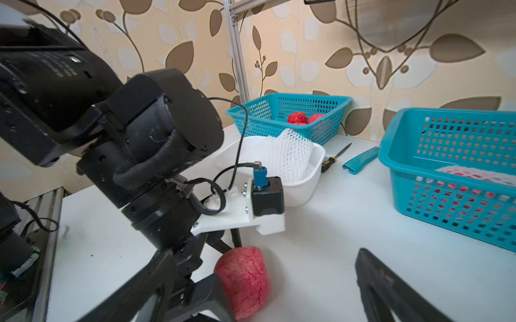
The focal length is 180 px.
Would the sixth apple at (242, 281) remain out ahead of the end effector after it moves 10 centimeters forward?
No.
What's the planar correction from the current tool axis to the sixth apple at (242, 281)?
2.3 centimeters left, then 12.2 centimeters down.
